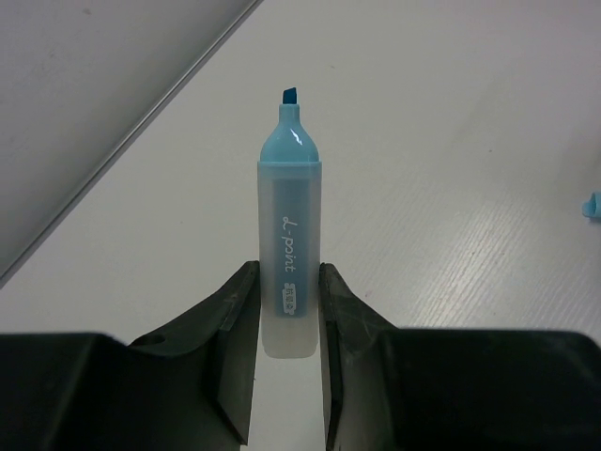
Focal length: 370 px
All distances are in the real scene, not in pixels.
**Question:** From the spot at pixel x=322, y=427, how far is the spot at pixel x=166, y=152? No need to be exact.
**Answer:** approx. 415 millimeters

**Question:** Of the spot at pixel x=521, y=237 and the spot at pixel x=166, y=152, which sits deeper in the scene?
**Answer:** the spot at pixel x=166, y=152

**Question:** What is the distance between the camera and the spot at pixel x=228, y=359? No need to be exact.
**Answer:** approx. 82 millimeters

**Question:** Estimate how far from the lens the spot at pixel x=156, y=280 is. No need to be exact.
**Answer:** approx. 438 millimeters

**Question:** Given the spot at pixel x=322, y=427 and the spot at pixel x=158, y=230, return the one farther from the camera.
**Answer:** the spot at pixel x=158, y=230

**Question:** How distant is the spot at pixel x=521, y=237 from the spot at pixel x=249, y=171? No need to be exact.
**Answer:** approx. 313 millimeters

